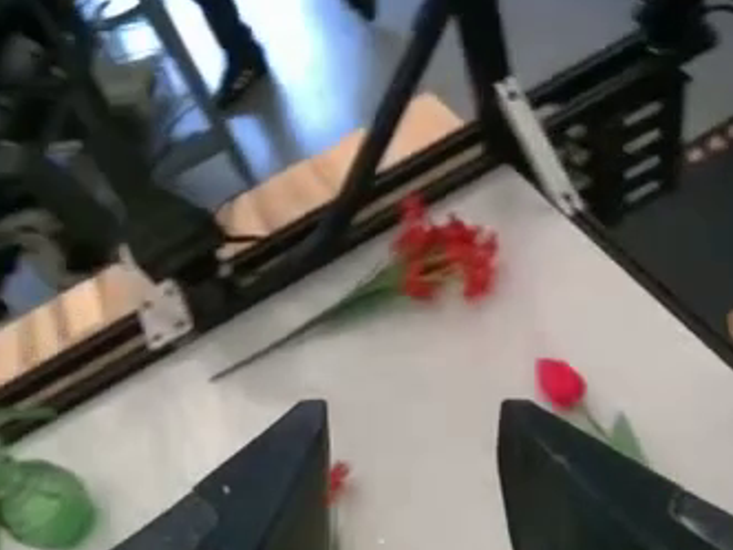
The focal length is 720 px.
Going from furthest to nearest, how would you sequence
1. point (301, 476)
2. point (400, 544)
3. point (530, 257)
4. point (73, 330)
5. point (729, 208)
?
point (729, 208), point (73, 330), point (530, 257), point (400, 544), point (301, 476)

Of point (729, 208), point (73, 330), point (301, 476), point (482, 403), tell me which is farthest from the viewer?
point (729, 208)

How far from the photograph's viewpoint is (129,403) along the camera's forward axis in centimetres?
74.2

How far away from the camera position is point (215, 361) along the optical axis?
0.746 metres

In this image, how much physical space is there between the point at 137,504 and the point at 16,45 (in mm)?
463

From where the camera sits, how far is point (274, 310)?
77.0 centimetres

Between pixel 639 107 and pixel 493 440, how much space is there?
460 mm

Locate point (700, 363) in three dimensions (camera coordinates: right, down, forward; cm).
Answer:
(27.7, 7.4, 59.5)

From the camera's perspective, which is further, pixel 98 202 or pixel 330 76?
pixel 330 76

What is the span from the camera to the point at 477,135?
0.838 meters

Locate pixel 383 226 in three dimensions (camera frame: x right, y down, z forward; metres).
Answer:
(0.017, -0.053, 0.797)

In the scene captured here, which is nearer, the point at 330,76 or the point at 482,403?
the point at 482,403

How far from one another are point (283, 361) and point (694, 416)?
378mm

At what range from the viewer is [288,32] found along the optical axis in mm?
2888

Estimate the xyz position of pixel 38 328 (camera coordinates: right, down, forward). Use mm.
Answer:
(-399, 65, 854)

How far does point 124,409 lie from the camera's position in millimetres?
736

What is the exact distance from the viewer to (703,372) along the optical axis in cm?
59.0

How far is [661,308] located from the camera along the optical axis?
0.641 meters

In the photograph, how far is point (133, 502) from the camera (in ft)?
2.165

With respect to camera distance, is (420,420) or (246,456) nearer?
(246,456)

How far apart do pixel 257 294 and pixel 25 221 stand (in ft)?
1.634

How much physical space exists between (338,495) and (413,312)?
200 mm

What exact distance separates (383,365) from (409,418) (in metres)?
0.067
